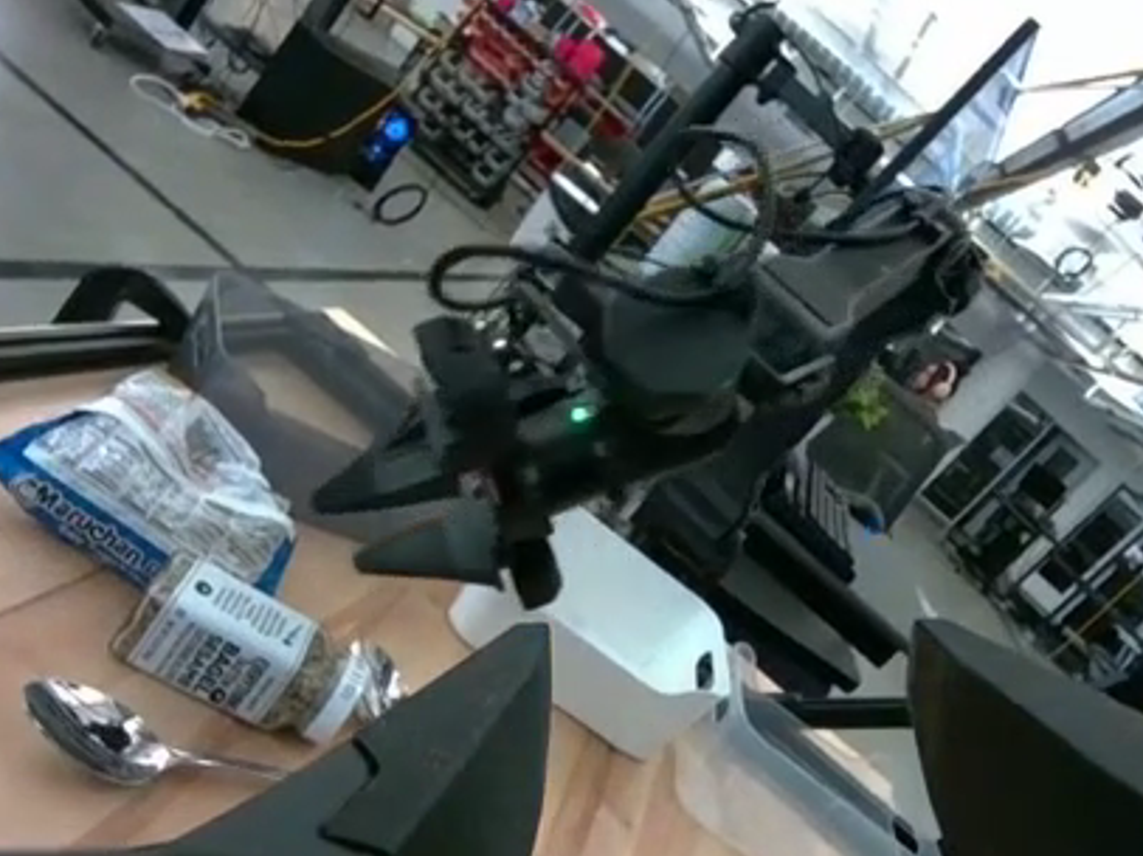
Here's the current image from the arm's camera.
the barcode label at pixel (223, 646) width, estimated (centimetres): 6.2
